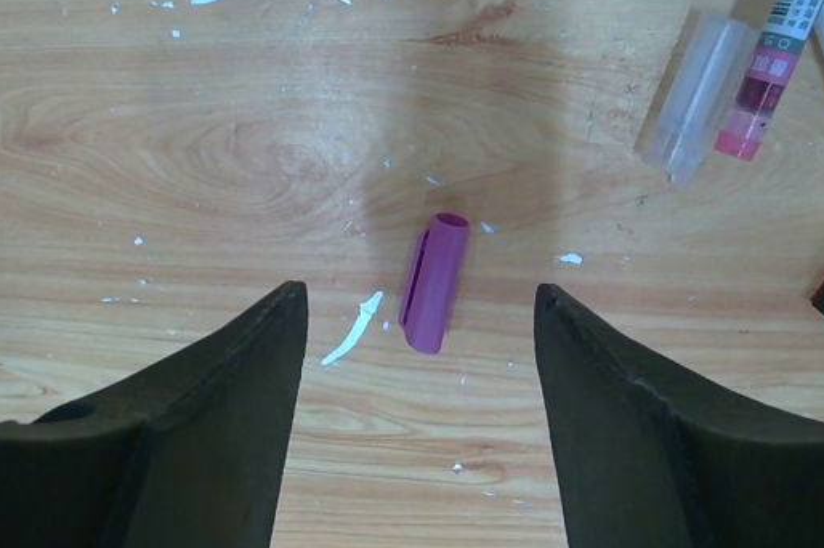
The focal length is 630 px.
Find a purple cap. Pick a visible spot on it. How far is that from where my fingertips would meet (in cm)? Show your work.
Where the fingertips would meet: pixel (398, 297), depth ≈ 14.9 cm
Purple cap: pixel (427, 300), depth ≈ 18.1 cm
Forward = object depth - fingertip depth = 18.1 - 14.9 = 3.2 cm
Right of the fingertips ≈ 0.7 cm
Down from the fingertips ≈ 0.5 cm
Straight-line distance = √(forward² + right² + down²) = √(3.2² + 0.7² + 0.5²) = 3.3 cm
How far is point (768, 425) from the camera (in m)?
0.069
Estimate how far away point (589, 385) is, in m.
0.101
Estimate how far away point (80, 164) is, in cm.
18.8
